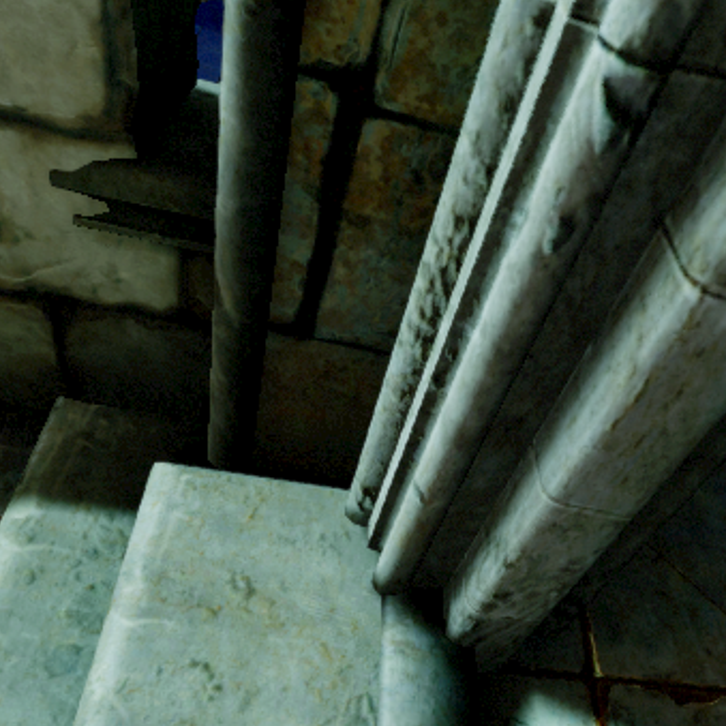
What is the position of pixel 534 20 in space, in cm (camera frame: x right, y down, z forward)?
(17, -33, 72)

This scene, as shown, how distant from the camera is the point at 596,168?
2.13ft

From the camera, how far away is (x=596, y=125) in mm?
626

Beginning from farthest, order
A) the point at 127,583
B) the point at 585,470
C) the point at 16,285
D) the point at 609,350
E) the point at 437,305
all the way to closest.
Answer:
the point at 16,285, the point at 127,583, the point at 437,305, the point at 585,470, the point at 609,350

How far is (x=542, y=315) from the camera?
0.77 m

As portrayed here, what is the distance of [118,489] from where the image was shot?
4.96ft

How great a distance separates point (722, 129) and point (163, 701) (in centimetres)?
104

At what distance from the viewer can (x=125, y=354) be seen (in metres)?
1.71

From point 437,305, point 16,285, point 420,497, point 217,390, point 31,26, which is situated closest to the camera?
point 437,305

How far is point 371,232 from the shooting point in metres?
1.19

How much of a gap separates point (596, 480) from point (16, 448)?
1492 mm

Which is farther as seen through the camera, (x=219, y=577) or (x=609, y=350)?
(x=219, y=577)

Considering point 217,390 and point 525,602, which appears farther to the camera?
point 217,390

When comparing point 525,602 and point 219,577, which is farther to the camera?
point 219,577

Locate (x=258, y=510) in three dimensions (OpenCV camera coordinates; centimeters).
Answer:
(-20, 29, 130)

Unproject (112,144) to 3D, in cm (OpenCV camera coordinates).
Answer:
(-46, -39, 139)

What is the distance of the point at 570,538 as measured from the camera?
2.98 feet

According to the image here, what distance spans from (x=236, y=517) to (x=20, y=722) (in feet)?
1.62

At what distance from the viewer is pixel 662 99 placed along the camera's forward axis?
0.63 meters

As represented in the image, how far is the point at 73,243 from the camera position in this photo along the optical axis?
1523 mm

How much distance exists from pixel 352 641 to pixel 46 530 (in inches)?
27.2

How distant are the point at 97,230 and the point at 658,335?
3.94 feet

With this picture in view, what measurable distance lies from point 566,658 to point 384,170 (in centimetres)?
98
